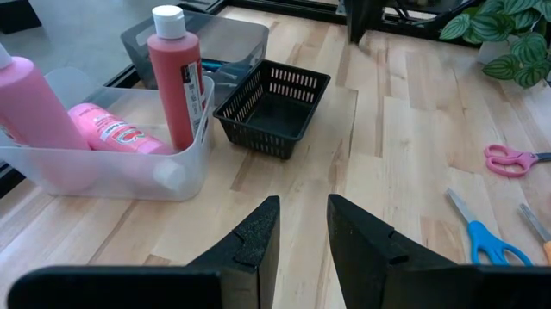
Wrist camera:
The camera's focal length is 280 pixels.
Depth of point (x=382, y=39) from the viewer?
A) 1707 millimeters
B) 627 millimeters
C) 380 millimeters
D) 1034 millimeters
B
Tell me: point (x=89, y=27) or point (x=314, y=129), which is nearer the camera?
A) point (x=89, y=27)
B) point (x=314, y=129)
B
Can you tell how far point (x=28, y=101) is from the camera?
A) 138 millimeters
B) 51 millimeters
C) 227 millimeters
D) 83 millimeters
C
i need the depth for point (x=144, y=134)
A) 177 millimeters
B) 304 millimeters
B
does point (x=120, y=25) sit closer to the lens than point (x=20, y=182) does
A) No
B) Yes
A
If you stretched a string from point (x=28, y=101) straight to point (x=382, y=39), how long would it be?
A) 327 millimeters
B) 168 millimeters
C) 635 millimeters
C
